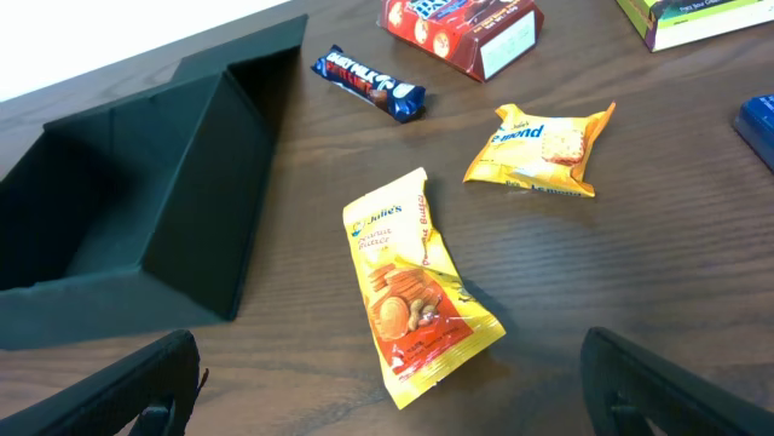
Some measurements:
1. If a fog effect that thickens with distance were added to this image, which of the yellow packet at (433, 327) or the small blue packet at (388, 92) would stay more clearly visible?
the yellow packet
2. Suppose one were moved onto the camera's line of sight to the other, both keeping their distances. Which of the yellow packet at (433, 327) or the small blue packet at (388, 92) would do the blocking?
the yellow packet
